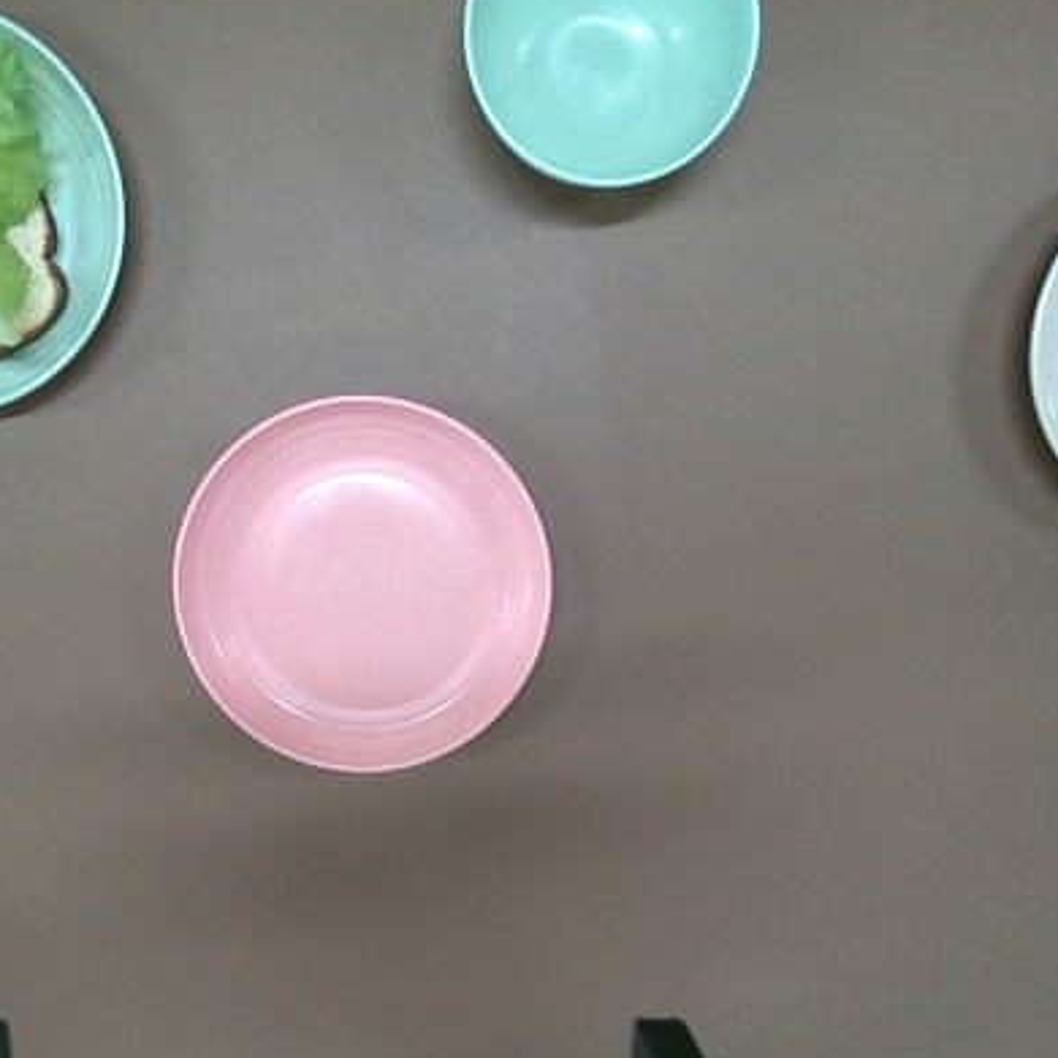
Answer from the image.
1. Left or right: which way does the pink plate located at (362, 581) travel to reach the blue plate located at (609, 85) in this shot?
right
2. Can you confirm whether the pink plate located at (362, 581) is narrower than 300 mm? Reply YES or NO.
YES
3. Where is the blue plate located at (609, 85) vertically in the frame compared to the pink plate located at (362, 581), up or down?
up
